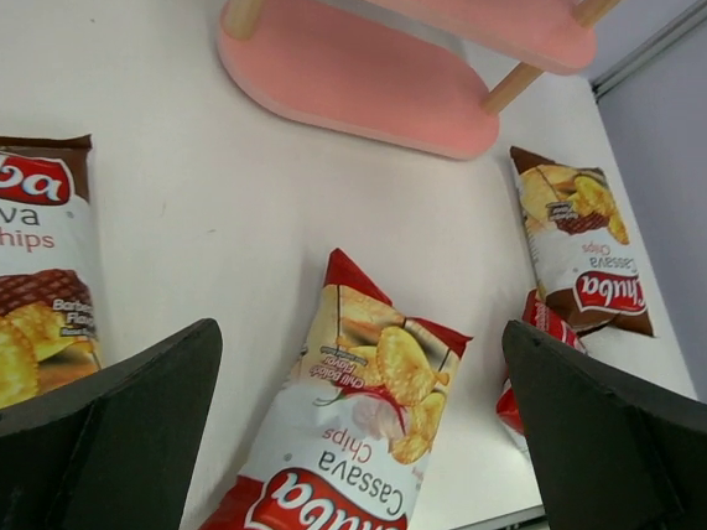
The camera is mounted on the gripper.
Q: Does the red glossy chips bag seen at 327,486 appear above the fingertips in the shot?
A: no
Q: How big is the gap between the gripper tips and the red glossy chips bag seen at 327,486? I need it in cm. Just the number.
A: 24.0
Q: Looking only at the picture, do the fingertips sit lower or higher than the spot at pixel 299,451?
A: higher
